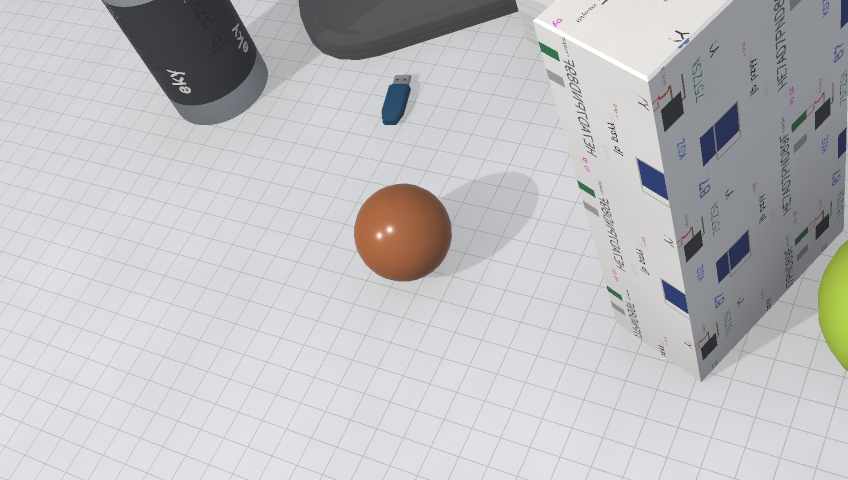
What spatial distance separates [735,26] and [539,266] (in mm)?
176

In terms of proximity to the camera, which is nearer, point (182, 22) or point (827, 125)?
point (827, 125)

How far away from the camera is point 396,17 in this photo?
0.558 meters

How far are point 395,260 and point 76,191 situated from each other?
199mm

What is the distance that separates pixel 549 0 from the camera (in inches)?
19.41

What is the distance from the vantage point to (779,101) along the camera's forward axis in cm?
33.4

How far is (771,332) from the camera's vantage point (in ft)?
1.344

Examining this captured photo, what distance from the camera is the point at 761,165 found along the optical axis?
13.69 inches

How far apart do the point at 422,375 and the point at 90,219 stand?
0.199 metres

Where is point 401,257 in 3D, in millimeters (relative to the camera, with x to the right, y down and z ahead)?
(-9, 7, 440)

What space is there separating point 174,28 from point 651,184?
0.878 feet

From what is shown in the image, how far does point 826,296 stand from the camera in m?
0.368

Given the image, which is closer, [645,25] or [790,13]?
[645,25]

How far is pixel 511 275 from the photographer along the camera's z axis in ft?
1.494

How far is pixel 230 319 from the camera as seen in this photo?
1.584ft

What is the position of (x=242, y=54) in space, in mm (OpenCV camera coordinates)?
(-87, -89, 539)

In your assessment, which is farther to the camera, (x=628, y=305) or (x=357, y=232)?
(x=357, y=232)

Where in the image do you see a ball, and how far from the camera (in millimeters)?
[402,232], 438 millimeters
